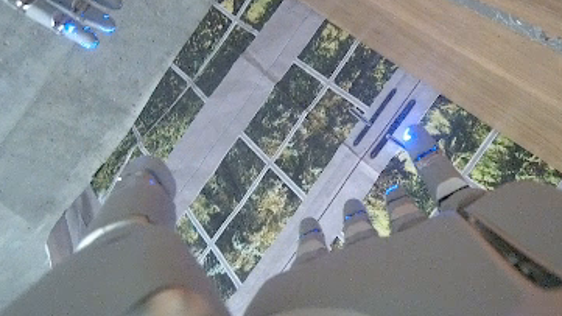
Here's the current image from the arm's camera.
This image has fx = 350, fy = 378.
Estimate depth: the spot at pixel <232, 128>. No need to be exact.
84 cm

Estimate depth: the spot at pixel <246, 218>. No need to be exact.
74 cm

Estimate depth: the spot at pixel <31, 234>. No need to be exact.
115 cm

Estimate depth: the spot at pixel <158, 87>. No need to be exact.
107 cm

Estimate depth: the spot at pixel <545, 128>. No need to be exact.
39 cm

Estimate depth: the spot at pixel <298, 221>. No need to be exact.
67 cm

